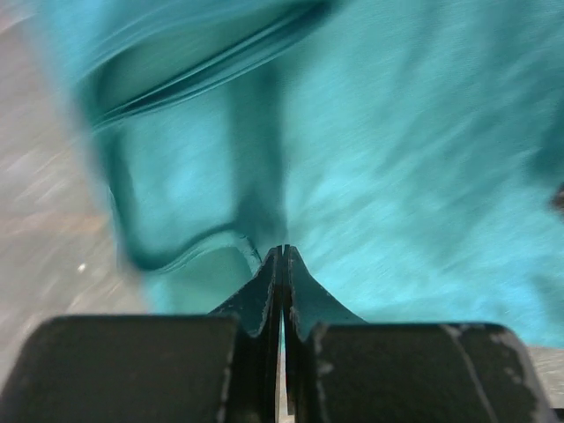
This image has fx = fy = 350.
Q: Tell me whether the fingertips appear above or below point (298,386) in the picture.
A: Above
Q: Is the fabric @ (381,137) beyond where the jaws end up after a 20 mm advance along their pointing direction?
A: Yes
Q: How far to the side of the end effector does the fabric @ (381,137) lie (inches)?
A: Right 1.6 in
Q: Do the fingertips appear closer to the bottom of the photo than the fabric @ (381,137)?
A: Yes
